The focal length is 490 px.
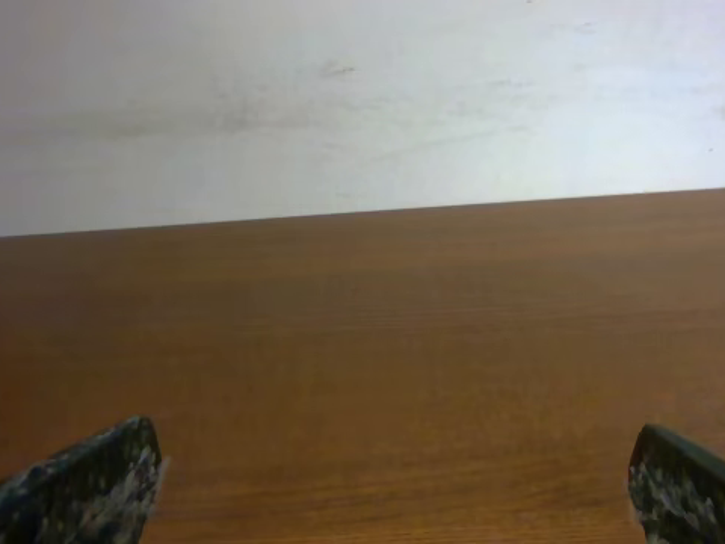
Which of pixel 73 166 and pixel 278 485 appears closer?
pixel 278 485

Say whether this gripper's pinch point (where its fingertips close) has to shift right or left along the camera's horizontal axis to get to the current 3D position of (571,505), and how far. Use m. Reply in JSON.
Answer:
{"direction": "right", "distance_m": 0.106}

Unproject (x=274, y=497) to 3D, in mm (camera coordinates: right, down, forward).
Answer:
(-50, 128, 283)

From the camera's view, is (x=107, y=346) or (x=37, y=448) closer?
(x=37, y=448)

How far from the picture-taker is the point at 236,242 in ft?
1.93

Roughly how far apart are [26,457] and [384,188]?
1.425 feet

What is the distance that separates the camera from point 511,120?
0.56 meters

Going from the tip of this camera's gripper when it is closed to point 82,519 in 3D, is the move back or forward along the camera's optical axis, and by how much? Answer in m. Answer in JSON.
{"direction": "back", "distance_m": 0.019}

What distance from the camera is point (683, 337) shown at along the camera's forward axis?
35.9cm

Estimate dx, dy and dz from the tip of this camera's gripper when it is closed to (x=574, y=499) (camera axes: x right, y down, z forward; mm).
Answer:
(108, 90, 162)

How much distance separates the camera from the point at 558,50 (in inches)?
20.65

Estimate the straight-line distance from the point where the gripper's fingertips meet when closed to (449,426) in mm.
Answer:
233

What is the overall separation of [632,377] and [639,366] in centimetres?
1.4

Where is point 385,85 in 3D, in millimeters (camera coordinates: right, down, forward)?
(27, -210, 553)

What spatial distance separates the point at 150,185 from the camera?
62.5cm

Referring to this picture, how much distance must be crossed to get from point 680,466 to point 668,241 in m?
0.50

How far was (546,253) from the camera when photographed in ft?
1.63

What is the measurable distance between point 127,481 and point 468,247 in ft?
1.53

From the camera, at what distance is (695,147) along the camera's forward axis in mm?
567

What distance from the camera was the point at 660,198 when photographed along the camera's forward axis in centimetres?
58.2

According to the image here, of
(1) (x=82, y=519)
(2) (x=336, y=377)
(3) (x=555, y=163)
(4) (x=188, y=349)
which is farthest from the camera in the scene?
(3) (x=555, y=163)

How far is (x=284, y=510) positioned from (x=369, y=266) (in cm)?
27.4

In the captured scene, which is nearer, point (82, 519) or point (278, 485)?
point (82, 519)

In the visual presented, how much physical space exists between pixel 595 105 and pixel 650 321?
0.29 m

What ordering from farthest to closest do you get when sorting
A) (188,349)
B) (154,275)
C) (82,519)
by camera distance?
(154,275) → (188,349) → (82,519)

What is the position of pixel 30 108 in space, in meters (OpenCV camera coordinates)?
(-0.373, -0.185, 0.584)

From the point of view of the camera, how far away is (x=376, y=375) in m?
0.36
